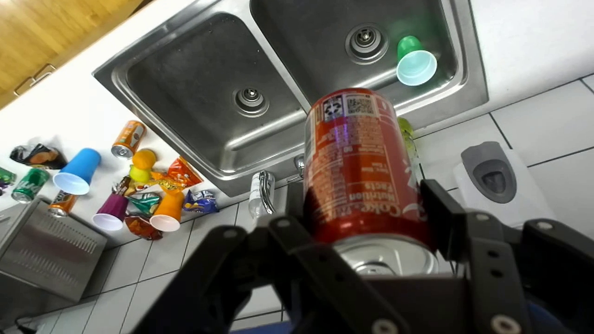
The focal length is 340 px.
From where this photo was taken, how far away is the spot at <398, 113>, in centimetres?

89 centimetres.

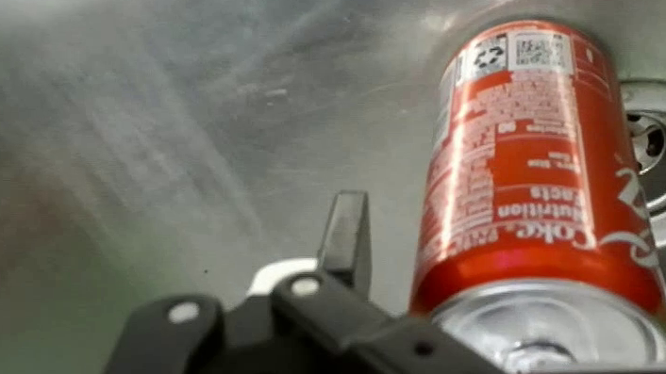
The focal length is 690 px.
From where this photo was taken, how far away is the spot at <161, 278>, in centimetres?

26 centimetres.

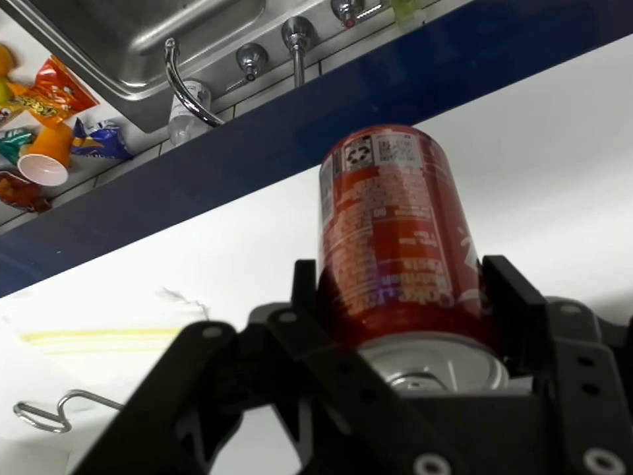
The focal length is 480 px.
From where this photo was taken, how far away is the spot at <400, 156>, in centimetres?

17 centimetres.

